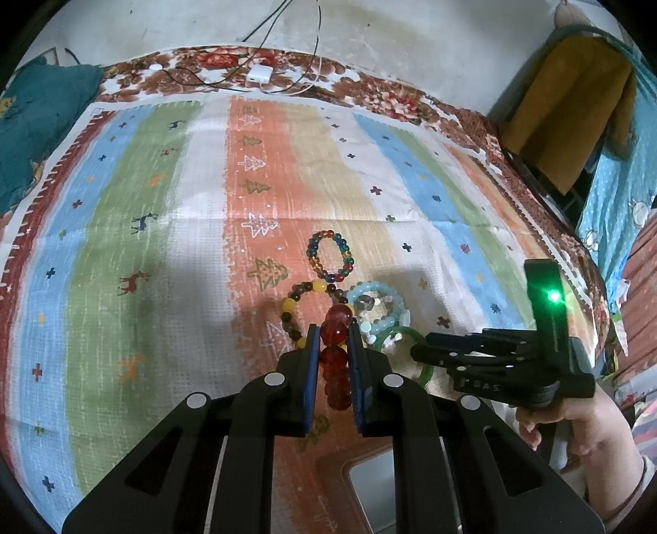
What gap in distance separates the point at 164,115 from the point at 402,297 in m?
0.555

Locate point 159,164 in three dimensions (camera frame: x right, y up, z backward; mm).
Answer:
(-256, 157, -282)

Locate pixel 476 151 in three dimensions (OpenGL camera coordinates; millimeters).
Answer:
(606, 507, -855)

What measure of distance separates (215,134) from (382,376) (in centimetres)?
45.0

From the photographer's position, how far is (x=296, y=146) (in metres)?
0.407

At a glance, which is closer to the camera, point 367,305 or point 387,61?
point 367,305

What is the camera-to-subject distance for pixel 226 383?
0.577 ft

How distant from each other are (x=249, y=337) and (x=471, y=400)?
7.32 inches

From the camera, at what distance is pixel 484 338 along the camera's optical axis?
21.5 cm

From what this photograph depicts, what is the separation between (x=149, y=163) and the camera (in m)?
0.277

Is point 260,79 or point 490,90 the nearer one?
point 260,79

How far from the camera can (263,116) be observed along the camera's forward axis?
0.435m

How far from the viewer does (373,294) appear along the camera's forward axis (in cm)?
27.8

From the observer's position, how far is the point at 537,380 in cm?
11.8

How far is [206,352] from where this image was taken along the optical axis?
185 millimetres

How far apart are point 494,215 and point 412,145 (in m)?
0.288

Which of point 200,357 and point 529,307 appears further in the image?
point 529,307
